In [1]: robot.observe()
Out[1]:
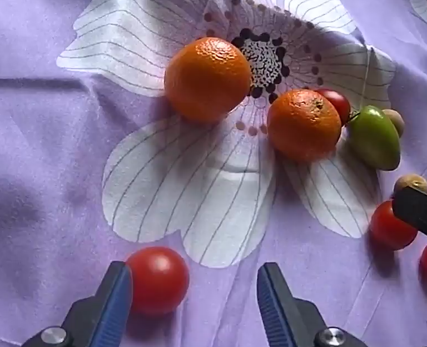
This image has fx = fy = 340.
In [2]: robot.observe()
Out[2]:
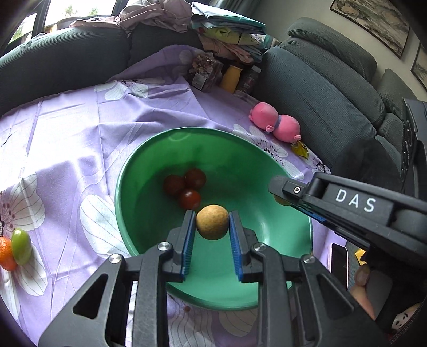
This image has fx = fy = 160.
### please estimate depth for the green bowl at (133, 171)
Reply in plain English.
0.144 metres, roughly.

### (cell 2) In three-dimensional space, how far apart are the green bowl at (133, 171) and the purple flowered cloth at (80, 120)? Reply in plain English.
Looks like 0.227 metres.

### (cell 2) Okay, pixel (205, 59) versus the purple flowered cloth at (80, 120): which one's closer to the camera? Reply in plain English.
That would be the purple flowered cloth at (80, 120).

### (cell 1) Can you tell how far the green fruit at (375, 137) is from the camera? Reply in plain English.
Estimated at 0.198 metres.

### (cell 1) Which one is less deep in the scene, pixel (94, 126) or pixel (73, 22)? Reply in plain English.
That's pixel (94, 126).

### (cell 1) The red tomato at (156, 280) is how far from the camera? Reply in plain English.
0.122 metres from the camera.

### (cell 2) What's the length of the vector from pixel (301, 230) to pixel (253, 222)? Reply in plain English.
Looks like 0.075 metres.

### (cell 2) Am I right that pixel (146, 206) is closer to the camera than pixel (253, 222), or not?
Yes

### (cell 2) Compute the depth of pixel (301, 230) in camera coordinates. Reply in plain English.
0.161 metres or so.

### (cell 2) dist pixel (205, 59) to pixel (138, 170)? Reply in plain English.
About 0.461 metres apart.

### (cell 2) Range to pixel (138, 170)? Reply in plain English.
That's 0.157 metres.

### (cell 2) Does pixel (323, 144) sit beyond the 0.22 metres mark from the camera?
Yes

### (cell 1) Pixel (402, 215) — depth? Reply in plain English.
Estimated at 0.165 metres.

